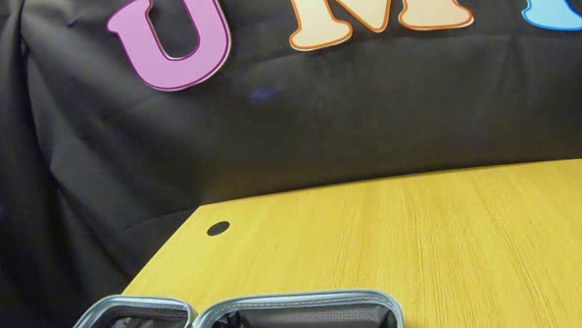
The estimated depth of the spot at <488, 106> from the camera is 550 millimetres.
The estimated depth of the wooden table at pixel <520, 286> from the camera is 283 millimetres.
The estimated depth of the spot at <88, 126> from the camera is 741 millimetres.
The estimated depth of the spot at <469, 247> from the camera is 386 millimetres.
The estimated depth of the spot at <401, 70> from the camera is 571 millimetres.
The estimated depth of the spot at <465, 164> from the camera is 611 millimetres.
